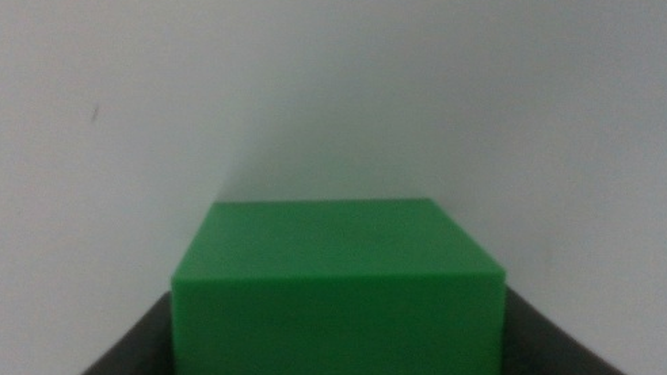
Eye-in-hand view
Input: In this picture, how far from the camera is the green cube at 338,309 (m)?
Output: 0.092
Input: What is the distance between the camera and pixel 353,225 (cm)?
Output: 11.9
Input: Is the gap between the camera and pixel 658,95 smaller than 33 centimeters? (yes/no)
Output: yes
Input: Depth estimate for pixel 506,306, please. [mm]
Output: 105
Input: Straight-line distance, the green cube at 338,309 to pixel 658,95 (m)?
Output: 0.104
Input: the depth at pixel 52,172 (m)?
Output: 0.131
